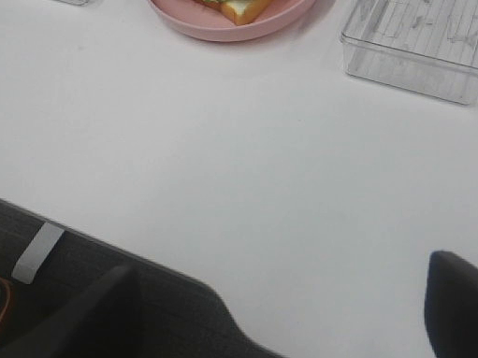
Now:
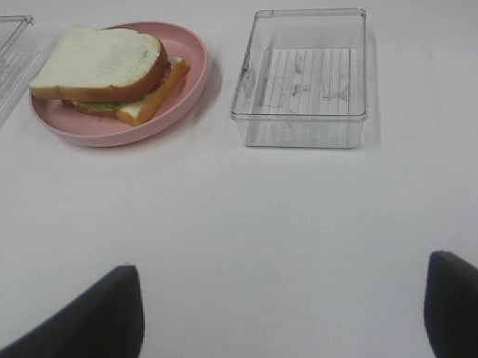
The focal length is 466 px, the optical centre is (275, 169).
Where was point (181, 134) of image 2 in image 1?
[282, 44]
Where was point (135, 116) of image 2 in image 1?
[239, 14]
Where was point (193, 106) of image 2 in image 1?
[301, 15]
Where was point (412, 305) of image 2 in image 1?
out of view
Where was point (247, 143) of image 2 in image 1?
[348, 71]
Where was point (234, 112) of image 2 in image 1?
[344, 34]
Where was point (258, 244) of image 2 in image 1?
[334, 182]
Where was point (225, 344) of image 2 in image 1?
[278, 271]
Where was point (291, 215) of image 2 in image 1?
[376, 161]
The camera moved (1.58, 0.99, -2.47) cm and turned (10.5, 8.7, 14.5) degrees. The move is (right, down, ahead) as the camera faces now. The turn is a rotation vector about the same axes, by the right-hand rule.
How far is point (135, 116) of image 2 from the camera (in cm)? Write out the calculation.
In image 1: (239, 14)
Lens distortion: small
Without the rotation = (239, 14) rotated by (-10.5, -8.7, -14.5) degrees = (143, 123)
Parallax in x = 143 - 135 = 8 px, too small to triangulate
Estimated depth ≈ 50.6 cm
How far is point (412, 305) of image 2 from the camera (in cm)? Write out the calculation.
In image 1: out of view, so can't triangulate
Estimated depth ≈ 36.5 cm
